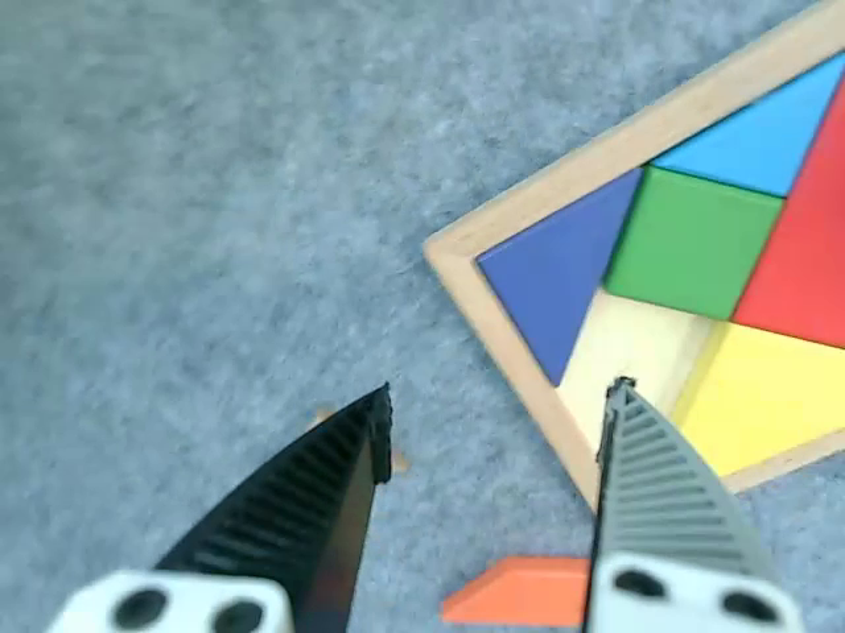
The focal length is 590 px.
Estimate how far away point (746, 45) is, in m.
0.145
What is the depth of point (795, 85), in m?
0.140
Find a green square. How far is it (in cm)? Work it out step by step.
Pixel: (696, 231)
Edge pixels: (625, 228), (756, 260)
Size in the image = √((756 − 625)² + (260 − 228)²) = 135 px
True size ≈ 3.5 cm
Depth = focal length × true size / size in the image = 590 × 3.5 / 135 = 15.3 cm
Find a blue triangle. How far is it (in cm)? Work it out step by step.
Pixel: (544, 273)
Edge pixels: (507, 240), (600, 277)
Size in the image = √((600 − 507)² + (277 − 240)²) = 100 px
True size ≈ 2.7 cm
Depth = focal length × true size / size in the image = 590 × 2.7 / 100 = 15.9 cm
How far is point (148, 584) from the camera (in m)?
0.074
